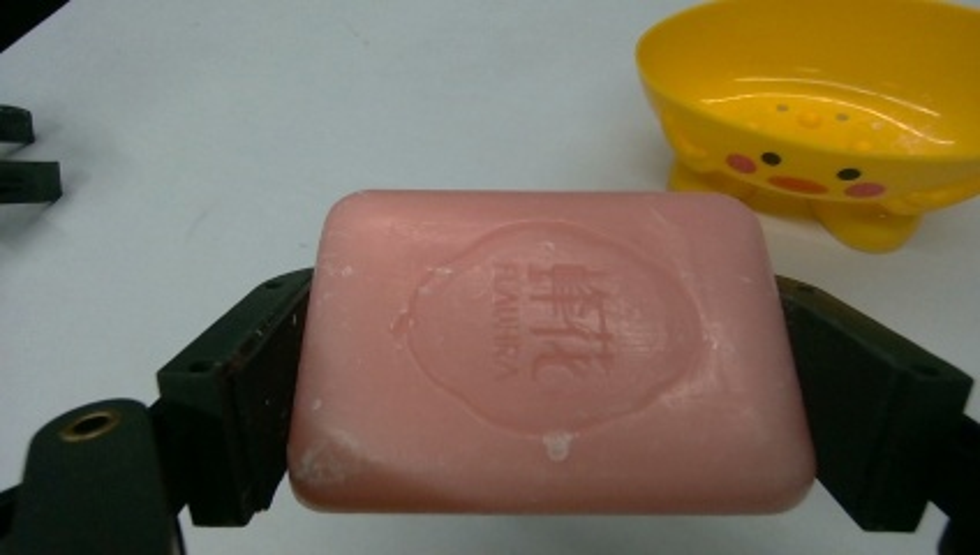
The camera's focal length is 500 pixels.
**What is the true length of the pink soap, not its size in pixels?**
7.2 centimetres.

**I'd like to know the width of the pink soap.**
4.8 centimetres.

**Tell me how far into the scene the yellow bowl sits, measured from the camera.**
18.6 centimetres.

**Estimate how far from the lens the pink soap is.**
7.1 centimetres.

